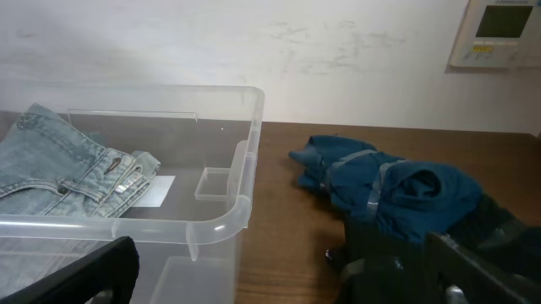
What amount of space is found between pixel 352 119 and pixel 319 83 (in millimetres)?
116

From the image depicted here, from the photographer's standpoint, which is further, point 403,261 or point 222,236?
point 403,261

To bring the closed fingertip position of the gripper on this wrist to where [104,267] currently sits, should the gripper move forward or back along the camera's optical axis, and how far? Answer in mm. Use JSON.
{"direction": "back", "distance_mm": 18}

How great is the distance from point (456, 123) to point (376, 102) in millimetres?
192

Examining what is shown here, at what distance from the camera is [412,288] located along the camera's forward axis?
203 millimetres

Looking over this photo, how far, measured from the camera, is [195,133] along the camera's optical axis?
41.1cm

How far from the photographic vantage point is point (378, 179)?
31.9cm

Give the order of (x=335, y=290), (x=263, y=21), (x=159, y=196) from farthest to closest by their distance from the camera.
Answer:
(x=263, y=21)
(x=159, y=196)
(x=335, y=290)

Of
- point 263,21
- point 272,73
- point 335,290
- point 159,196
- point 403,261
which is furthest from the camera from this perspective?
point 272,73

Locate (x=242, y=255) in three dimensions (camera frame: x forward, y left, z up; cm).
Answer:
(30.4, 2.9, -11.6)

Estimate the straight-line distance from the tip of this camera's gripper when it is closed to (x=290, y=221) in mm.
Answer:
264

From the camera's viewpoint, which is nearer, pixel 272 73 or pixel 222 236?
pixel 222 236

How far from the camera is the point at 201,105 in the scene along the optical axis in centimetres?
39.2

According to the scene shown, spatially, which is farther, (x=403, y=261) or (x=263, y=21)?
(x=263, y=21)

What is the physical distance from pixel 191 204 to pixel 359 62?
0.432 metres

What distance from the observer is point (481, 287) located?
58 mm

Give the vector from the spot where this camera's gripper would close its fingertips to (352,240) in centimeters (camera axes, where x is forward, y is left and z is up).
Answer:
(15.8, -7.9, -4.8)

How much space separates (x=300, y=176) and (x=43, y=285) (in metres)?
0.393

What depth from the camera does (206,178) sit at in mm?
419

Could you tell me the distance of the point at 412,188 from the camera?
0.959ft

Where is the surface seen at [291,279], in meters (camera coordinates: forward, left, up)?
(0.278, -0.024, -0.131)

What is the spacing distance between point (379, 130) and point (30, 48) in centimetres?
77.1

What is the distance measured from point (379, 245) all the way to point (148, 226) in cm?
19.6

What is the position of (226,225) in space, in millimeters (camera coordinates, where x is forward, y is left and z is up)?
(167, 25, -46)

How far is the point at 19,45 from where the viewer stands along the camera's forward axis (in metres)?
0.577

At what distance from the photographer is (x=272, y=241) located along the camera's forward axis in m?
0.322

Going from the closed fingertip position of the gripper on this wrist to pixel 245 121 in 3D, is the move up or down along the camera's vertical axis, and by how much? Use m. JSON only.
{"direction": "up", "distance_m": 0.078}
